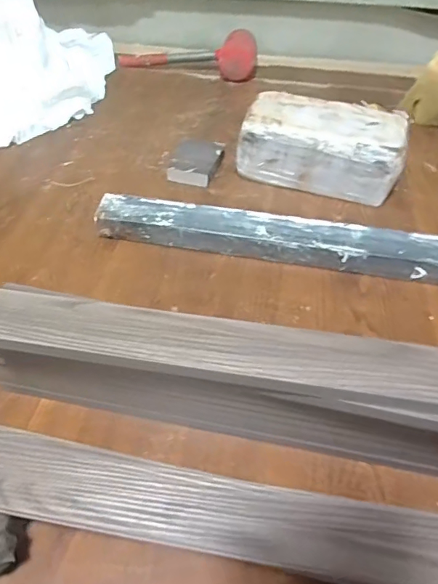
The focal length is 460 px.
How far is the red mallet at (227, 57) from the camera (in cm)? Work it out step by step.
Edge pixels: (119, 65), (254, 36)
Actual size: about 30.2 cm
Size in pixels = sqrt((254 - 119)^2 + (65 - 36)^2) = 138 px
Depth = focal length * actual size / size in pixels = 460 * 30.2 / 138 = 100.7 cm
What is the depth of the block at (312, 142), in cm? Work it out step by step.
Edge pixels: (241, 127), (405, 163)
Actual size: about 26.0 cm
Size in pixels = sqrt((405 - 241)^2 + (163 - 127)^2) = 168 px
Depth = focal length * actual size / size in pixels = 460 * 26.0 / 168 = 71.2 cm
